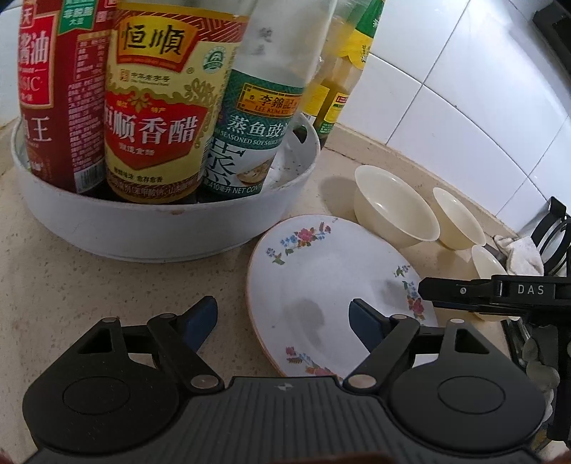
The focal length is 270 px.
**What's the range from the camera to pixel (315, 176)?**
32.1cm

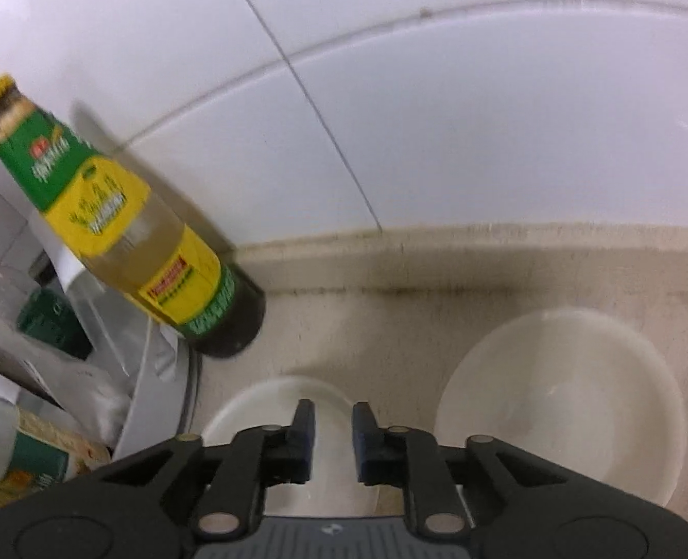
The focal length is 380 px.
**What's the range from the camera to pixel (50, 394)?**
21.9cm

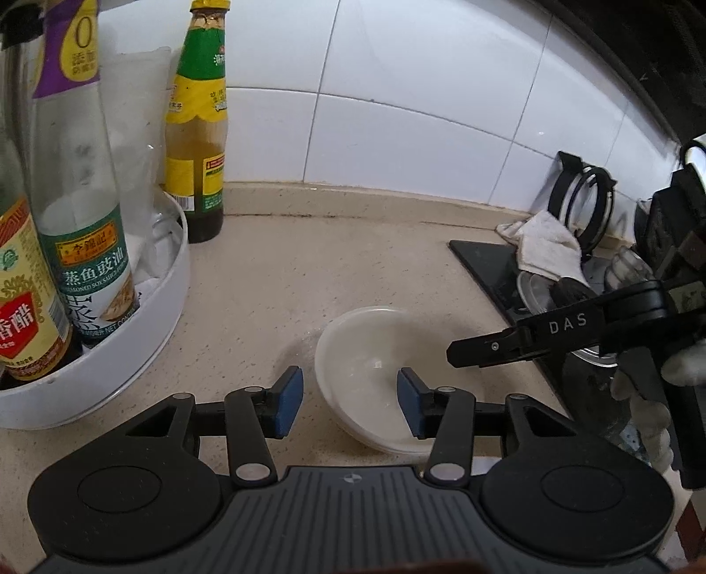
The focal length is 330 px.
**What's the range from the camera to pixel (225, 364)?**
23.9cm

